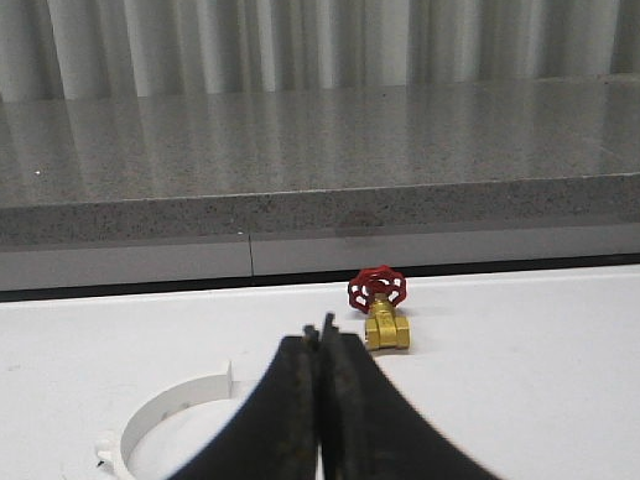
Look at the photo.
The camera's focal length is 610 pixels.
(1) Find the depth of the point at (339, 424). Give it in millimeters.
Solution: 92
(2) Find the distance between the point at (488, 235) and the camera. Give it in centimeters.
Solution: 60
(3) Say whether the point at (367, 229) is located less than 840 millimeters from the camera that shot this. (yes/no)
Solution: yes
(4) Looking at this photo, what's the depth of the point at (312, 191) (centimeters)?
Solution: 57
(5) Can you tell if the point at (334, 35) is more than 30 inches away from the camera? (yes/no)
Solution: yes
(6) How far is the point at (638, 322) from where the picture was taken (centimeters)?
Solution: 51
